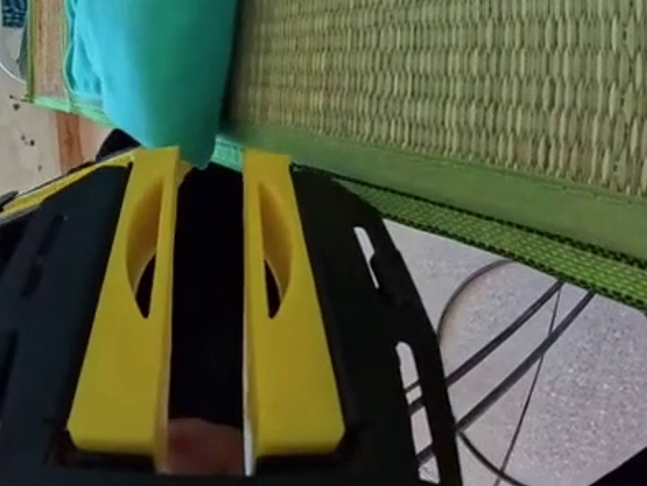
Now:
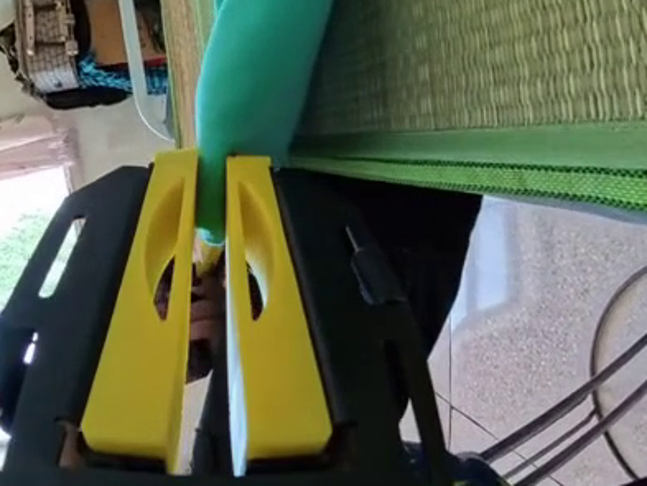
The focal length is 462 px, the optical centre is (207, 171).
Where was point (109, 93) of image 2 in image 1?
out of view
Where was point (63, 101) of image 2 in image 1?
out of view
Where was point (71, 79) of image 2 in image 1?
out of view
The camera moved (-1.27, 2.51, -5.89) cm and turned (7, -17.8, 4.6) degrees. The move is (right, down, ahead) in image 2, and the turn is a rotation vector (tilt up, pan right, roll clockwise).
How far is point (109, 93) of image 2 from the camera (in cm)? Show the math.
Same point in image 1: out of view, so can't triangulate
Estimated depth: about 331.7 cm
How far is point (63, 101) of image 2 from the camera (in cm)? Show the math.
Same point in image 1: out of view, so can't triangulate
Estimated depth: about 329.1 cm
